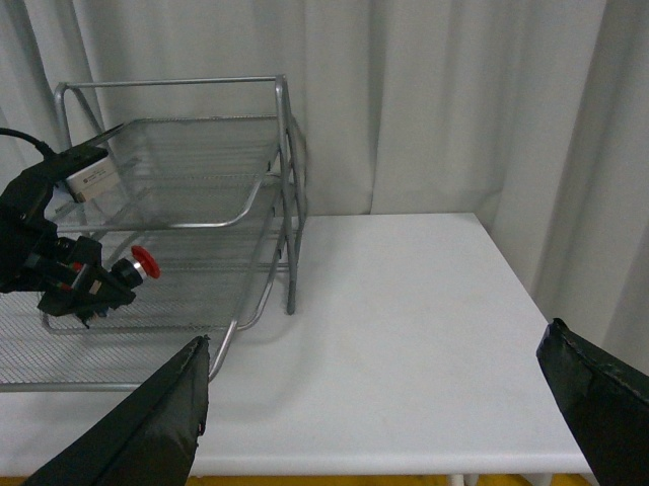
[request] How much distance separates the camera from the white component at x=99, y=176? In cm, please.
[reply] roughly 32.4 centimeters
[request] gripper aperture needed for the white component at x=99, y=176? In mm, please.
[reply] roughly 22 millimeters
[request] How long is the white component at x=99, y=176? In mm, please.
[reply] roughly 41 millimeters
